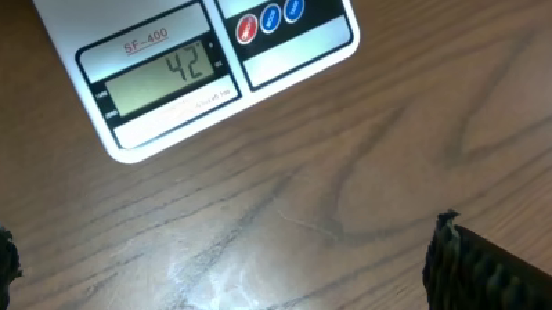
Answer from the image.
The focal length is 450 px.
Are you pointing at the display closely enough that the miss is under 1.2 centimetres?
no

The display: how far in front of the fingers, along the direction the hand points?
about 13.6 centimetres

From the wrist camera, does the scale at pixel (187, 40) show up left or right of the gripper?
left

How far in the gripper's pointing direction does the scale lie beyond the fingertips?
about 14.1 centimetres

